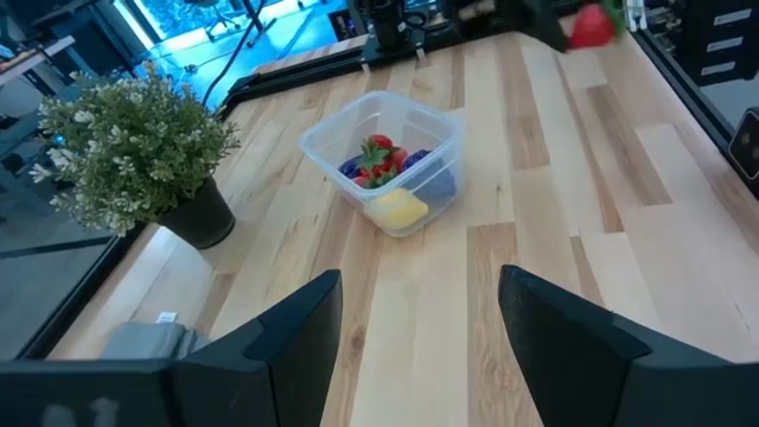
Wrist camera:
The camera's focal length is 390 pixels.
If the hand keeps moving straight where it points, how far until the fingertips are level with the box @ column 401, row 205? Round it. About 0.25 meters.
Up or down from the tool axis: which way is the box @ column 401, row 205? It's down.
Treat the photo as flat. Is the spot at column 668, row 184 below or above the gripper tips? In the photo, the spot at column 668, row 184 is above the gripper tips.
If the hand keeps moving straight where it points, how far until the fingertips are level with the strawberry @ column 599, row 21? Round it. About 0.22 meters.
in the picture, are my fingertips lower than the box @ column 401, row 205 Yes.
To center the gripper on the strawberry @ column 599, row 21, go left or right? Hmm, right.
